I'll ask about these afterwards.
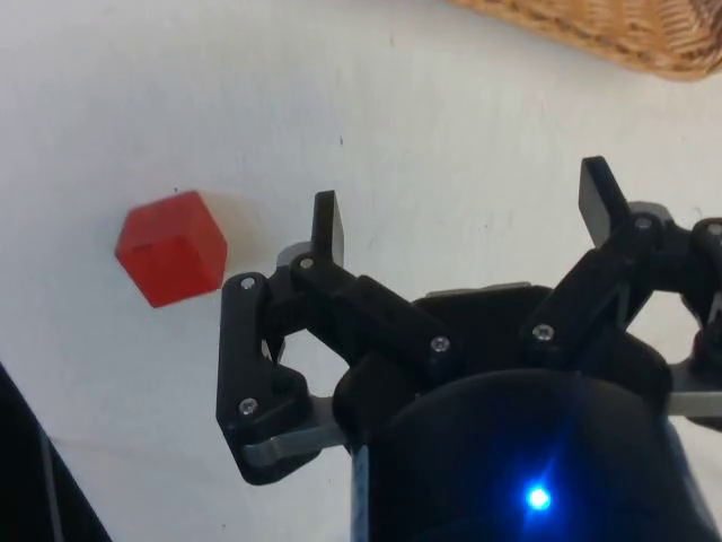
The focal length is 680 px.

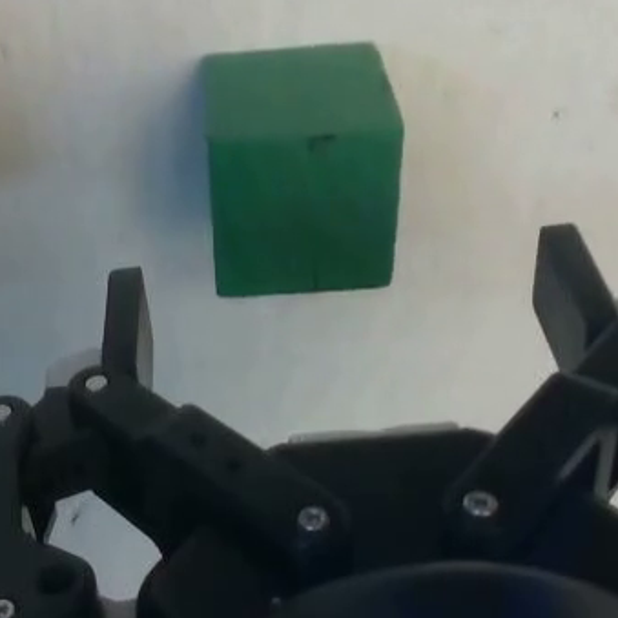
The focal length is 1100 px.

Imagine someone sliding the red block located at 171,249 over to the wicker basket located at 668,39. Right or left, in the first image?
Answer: right
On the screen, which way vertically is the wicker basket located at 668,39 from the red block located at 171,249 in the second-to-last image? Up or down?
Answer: up
